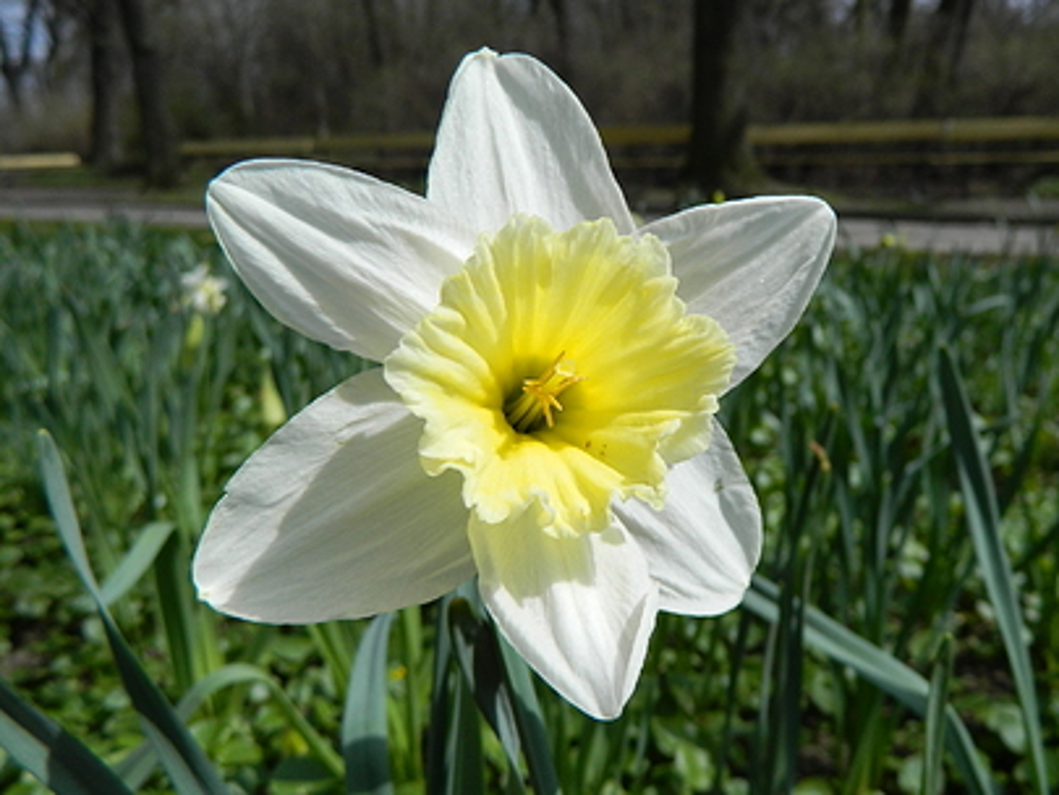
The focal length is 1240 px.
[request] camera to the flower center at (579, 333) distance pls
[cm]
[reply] 20
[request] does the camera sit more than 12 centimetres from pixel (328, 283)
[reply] yes
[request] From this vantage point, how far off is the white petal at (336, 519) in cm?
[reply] 17
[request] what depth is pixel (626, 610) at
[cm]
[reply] 18
